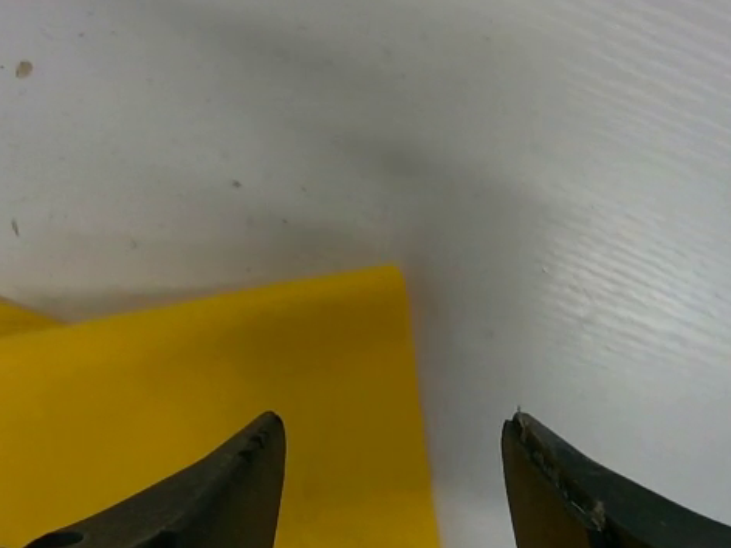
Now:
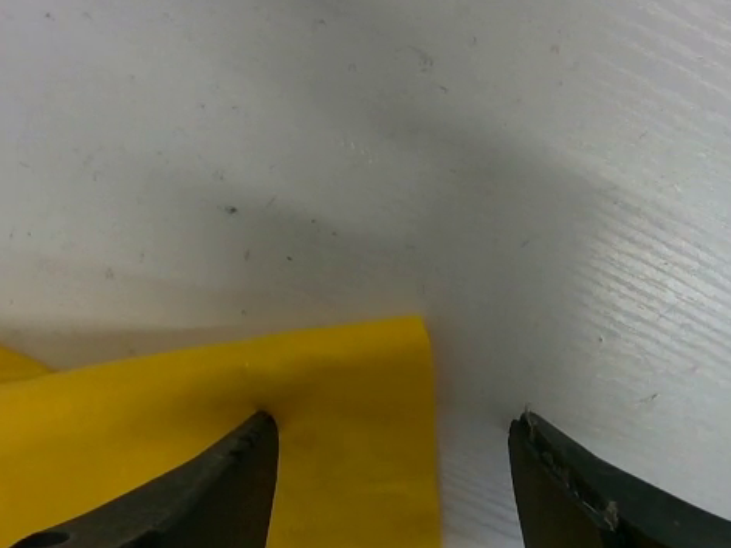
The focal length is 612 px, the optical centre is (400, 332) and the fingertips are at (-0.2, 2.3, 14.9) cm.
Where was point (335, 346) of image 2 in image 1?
[327, 292]
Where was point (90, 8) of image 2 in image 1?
[115, 28]
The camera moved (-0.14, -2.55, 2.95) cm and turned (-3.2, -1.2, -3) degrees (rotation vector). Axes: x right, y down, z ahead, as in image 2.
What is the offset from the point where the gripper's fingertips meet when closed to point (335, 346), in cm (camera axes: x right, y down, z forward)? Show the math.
In image 1: (327, 292)
Lens distortion: small
Corrected for the turn = (327, 292) rotated by (3.2, 1.2, 3) degrees = (343, 254)
Parallax in y = 254 - 346 = -92 px
Pixels from centre = 254 - 332 = -78 px
Depth = (focal length · move down - pixels from centre · move ahead) / parallax = (612 · (-2.55) - (-78) · 2.95) / (-92) = (-1560.6 - (-230.1)) / (-92) = -1330.5 / (-92) = 14.5 cm
Right of the camera = (x - centre x) · depth / focal length = (335 - 400) · 14.5 / 612 = -1.5 cm
Down from the camera = (y - centre y) · depth / focal length = (346 - 332) · 14.5 / 612 = 0.3 cm
From the fingertips = (right, down, depth) - fingertips = (-1.5, 0.3, 14.5) - (-0.2, 2.3, 14.9) = (-1.3, -2.0, -0.4) cm
If I closed now, would that point be between the fingertips? maybe
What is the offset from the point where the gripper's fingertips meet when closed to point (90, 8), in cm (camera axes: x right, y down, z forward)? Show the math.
In image 1: (115, 28)
Lens distortion: small
Corrected for the turn = (115, 28) rotated by (3.2, 1.2, 3) degrees = (139, -27)
Parallax in x = 139 - 90 = 49 px
Pixels from centre = 139 - 400 = -261 px
Depth = (focal length · move right - pixels from centre · move ahead) / parallax = (612 · (-0.14) - (-261) · 2.95) / 49 = (-85.68 - (-769.95)) / 49 = 684.27 / 49 = 14.0 cm
Right of the camera = (x - centre x) · depth / focal length = (90 - 400) · 14.0 / 612 = -7.1 cm
Down from the camera = (y - centre y) · depth / focal length = (8 - 332) · 14.0 / 612 = -7.4 cm
From the fingertips = (right, down, depth) - fingertips = (-7.1, -7.4, 14.0) - (-0.2, 2.3, 14.9) = (-6.9, -9.7, -0.9) cm
If I closed now, would that point be between the fingertips? no
